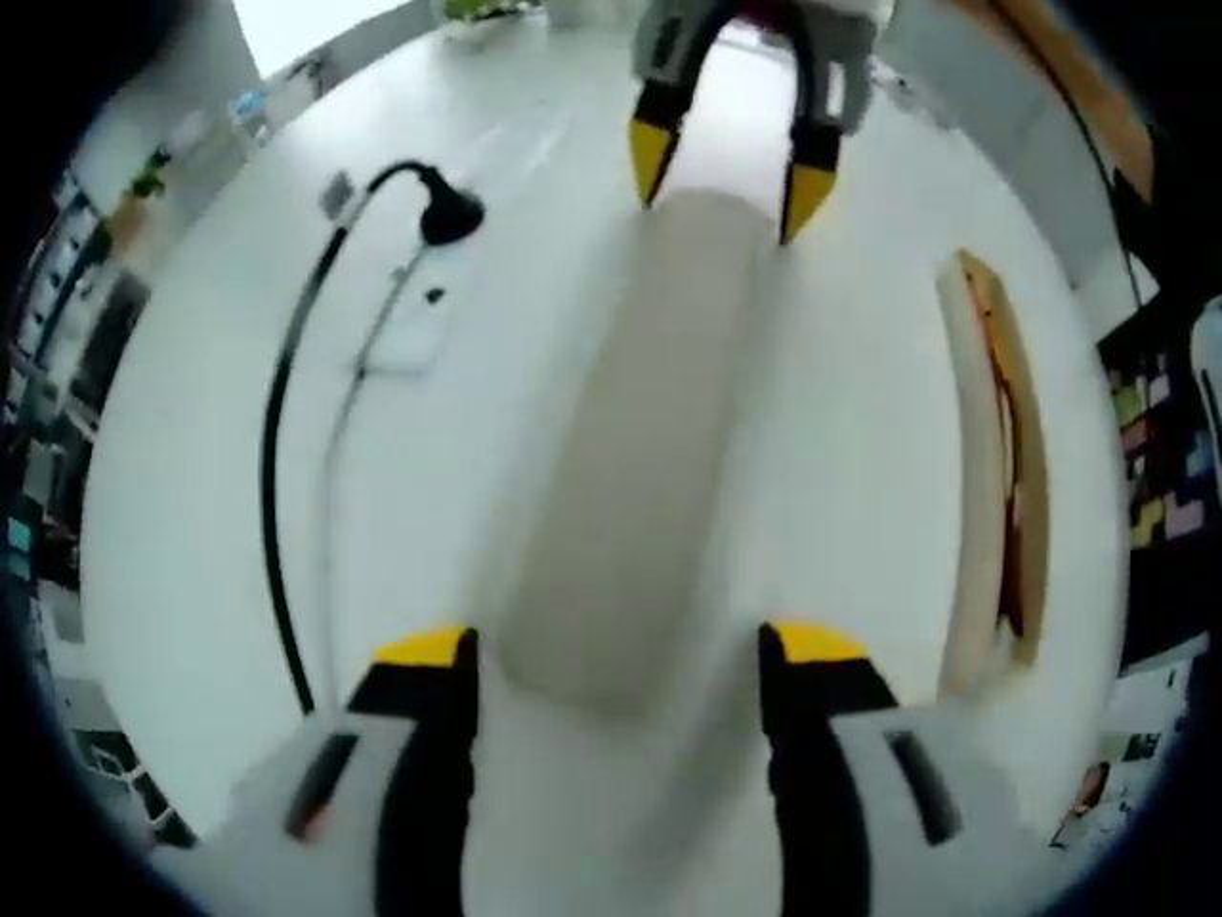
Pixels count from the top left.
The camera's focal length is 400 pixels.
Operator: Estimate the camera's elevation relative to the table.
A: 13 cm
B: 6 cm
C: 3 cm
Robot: A
